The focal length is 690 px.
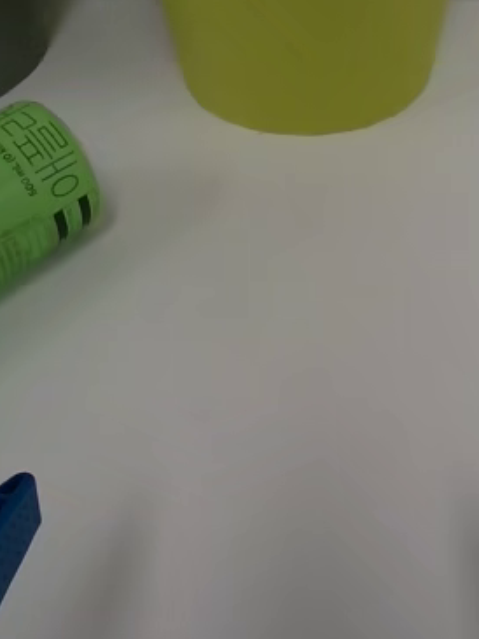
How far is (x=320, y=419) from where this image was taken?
26.2 centimetres

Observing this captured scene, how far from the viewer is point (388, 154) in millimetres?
362

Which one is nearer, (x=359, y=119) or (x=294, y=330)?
(x=294, y=330)

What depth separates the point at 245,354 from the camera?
0.285 metres

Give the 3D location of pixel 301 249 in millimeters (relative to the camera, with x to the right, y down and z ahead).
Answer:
(29, -33, 321)

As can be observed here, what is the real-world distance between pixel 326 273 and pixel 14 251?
13.5 cm

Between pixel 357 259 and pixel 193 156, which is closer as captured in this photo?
pixel 357 259

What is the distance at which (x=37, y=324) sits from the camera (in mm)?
304

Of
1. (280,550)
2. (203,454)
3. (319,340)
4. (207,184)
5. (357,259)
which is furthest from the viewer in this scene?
(207,184)

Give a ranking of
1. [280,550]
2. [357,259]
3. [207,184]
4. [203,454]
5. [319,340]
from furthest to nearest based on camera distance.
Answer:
[207,184] > [357,259] > [319,340] > [203,454] > [280,550]

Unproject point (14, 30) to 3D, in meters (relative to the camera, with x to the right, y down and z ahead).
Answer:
(-0.136, -0.175, 0.416)

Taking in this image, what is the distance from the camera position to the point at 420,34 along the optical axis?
0.352 m

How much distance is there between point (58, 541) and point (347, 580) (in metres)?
0.098

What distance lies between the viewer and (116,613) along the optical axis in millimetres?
224

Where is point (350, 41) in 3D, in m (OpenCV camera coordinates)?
(0.055, -0.138, 0.331)

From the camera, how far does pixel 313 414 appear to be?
0.264m

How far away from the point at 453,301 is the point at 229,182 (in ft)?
0.436

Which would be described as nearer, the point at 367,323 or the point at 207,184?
the point at 367,323

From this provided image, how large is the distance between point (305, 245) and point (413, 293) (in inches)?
2.24

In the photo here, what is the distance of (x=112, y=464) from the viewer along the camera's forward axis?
258 mm

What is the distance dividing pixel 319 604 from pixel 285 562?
1.7 cm

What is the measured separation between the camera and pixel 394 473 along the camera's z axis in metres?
0.245

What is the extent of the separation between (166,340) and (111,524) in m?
0.080
